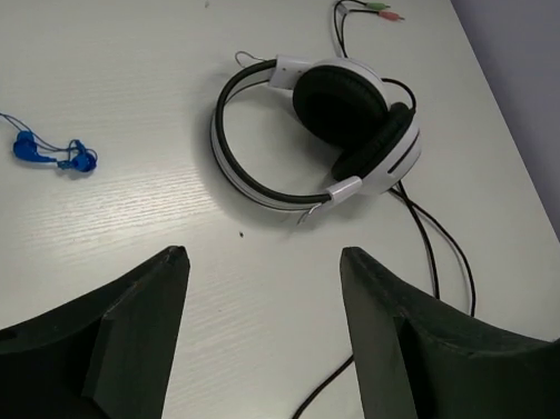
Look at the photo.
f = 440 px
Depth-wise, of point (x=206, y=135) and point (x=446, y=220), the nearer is point (x=206, y=135).
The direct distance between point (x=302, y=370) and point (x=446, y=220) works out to twenty-eight centimetres.
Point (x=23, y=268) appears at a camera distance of thirty-one centimetres.
